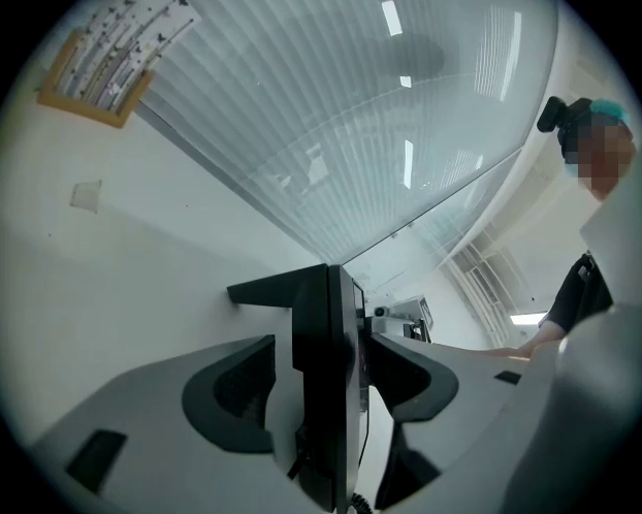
(1) For this image, determine the depth of pixel column 452, row 265. (Unit: millimetres)
Solution: 2327 millimetres
(2) How far do you reckon pixel column 421, row 289 is from pixel column 457, row 271? (Unit: millimetres)
Solution: 780 millimetres
(3) Identify whichever of pixel column 246, row 272 and pixel column 457, row 271 lies farther from the camera.
Solution: pixel column 457, row 271
(4) How far is pixel column 452, row 265 to pixel column 246, row 272? (Unit: millimetres)
Solution: 3276 millimetres
(5) camera to pixel column 222, row 276 distance pls
(Unit: millimetres)
Solution: 173 millimetres
